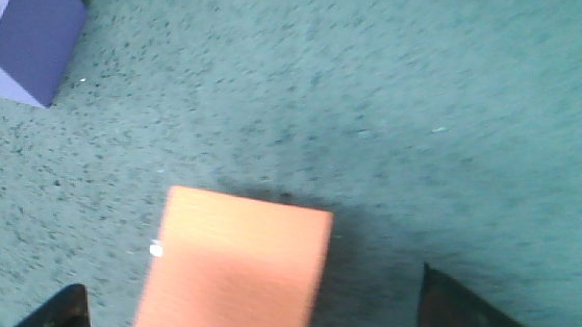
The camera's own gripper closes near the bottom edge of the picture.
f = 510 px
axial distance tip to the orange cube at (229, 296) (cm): 5.4
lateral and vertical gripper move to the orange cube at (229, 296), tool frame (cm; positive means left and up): 0.9, -3.1
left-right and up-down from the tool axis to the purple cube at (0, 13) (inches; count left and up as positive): 4.1, 2.3
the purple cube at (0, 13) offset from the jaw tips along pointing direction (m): 0.125
